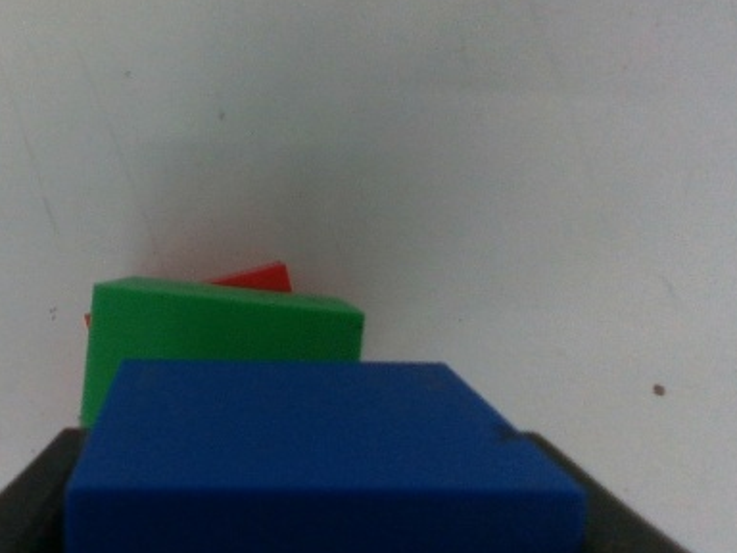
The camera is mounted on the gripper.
Gripper aimed at the green cube at column 164, row 319, within 1 cm? Format: JSON Answer: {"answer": false}
gripper pushed 12 cm where it points... still short of the green cube at column 164, row 319? Format: JSON Answer: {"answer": false}
